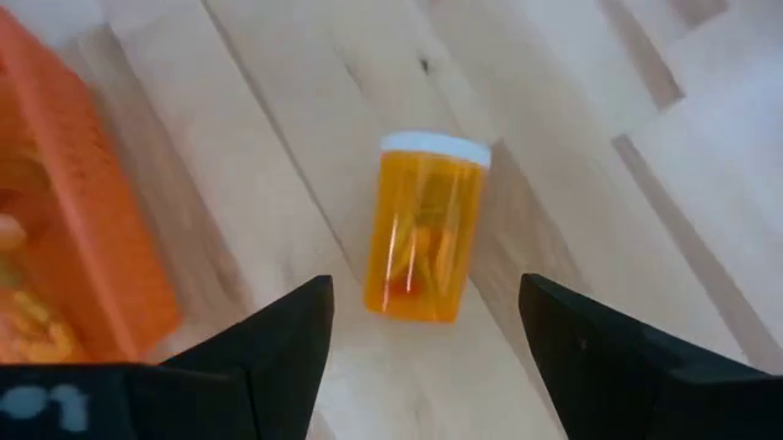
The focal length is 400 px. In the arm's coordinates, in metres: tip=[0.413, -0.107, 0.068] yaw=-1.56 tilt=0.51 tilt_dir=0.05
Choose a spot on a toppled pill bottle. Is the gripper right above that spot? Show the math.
Toppled pill bottle: at (426, 229)
Spot straight below the gripper: (422, 291)
Error right in the picture ≈ 0.001 m
Error up in the picture ≈ 0.023 m
Picture right, in the arm's axes = (cos(yaw), sin(yaw)) = (cos(-1.56), sin(-1.56)) = (0.011, -1.000)
Picture up, in the arm's axes = (-sin(yaw), cos(yaw)) = (1.000, 0.011)
Move = error right × picture right + error up × picture up = 0.001 × (0.011, -1.000) + 0.023 × (1.000, 0.011) = (0.023, -0.001) m
New position = tip + move = (0.413, -0.107) + (0.023, -0.001) = (0.436, -0.108) m
Length of the move = √(0.023² + (-0.001)²) = 0.023 m
Lined up (within 0.02 m)? 0.023 ≥ 0.02, so no
